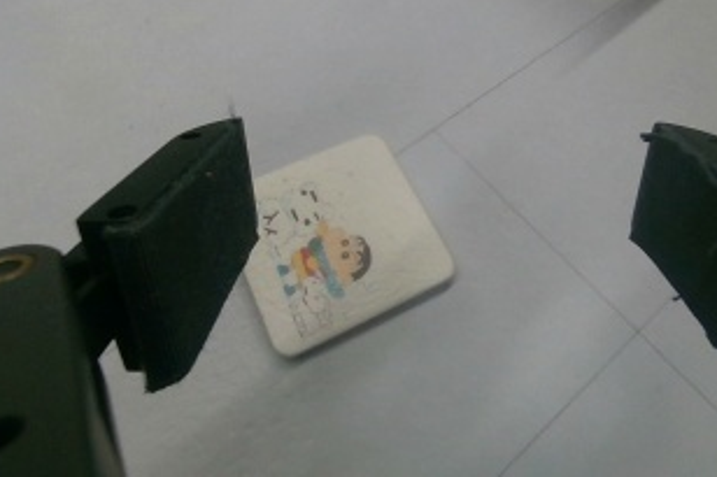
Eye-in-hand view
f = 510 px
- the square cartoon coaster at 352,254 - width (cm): 5.6
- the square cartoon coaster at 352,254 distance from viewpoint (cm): 15.0
